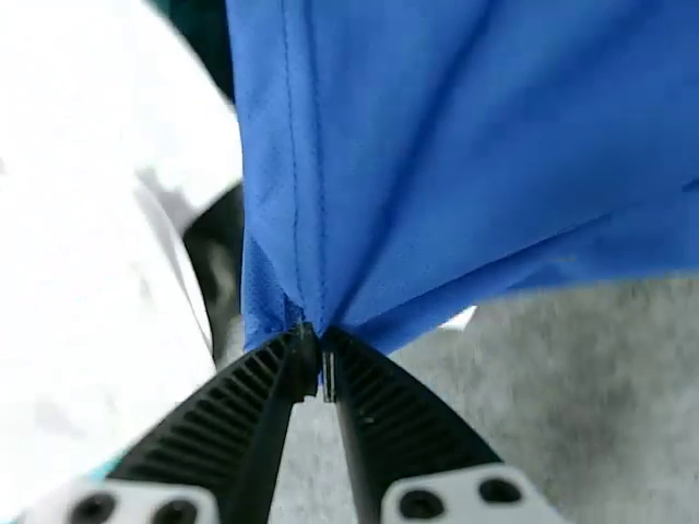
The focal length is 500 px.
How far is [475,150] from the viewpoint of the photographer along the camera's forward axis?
157 millimetres

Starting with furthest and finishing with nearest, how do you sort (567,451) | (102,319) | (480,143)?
1. (567,451)
2. (102,319)
3. (480,143)

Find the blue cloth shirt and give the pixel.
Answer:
(458, 142)

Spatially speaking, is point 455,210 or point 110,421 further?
point 110,421

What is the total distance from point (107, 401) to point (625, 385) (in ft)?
0.740

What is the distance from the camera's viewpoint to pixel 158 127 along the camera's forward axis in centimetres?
16.0

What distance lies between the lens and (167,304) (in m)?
0.189

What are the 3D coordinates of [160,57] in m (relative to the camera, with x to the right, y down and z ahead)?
(-0.054, -0.060, 0.151)

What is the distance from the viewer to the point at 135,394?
211 mm

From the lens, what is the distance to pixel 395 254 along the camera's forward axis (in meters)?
0.158

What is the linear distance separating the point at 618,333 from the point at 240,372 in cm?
17.1

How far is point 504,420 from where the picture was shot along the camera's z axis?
23.1 cm

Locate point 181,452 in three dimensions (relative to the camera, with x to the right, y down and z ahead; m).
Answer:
(-0.027, 0.034, 0.085)

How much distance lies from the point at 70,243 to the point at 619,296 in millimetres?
210

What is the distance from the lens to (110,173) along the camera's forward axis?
16.7 cm

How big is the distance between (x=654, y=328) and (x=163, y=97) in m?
0.208

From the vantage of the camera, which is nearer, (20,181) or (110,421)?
(20,181)

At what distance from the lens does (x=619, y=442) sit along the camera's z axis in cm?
23.7
